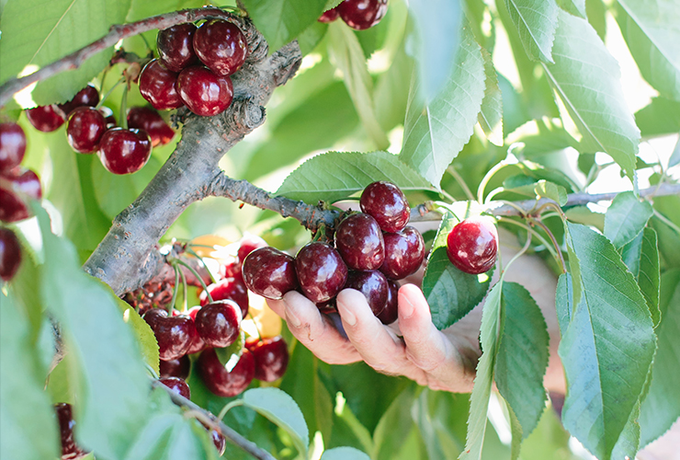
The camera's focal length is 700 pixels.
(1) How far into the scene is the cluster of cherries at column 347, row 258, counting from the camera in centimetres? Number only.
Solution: 29.8
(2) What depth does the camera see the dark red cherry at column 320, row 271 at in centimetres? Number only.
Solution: 28.6
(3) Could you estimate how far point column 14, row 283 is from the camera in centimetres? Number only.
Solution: 20.4
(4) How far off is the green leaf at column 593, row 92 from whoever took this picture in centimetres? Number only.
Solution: 34.0
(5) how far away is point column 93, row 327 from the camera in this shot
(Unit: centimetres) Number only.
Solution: 18.0
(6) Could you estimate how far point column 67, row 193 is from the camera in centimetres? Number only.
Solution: 39.5
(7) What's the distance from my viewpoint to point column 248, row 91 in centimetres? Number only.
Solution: 31.0
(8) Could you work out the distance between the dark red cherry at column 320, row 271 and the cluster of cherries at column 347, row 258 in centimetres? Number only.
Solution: 1.7
